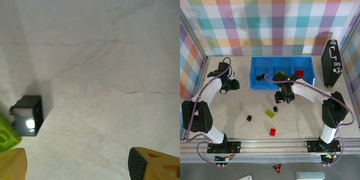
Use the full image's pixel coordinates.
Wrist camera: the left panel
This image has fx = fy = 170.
The approach-axis offset between the TCP and the loose black brick at pixel column 27, row 114 is 6.3 cm.
With respect to the gripper tips, the lateral displacement of the loose black brick at pixel column 27, row 114 is 4.5 cm left.
